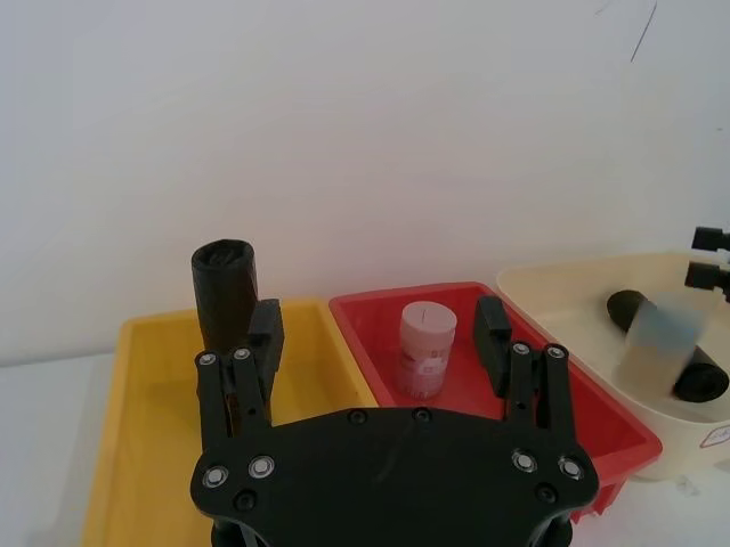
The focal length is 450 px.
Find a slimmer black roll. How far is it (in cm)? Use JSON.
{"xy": [224, 267], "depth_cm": 31.2}
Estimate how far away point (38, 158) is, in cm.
38.1
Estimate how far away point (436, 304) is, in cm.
46.0
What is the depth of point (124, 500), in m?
0.30
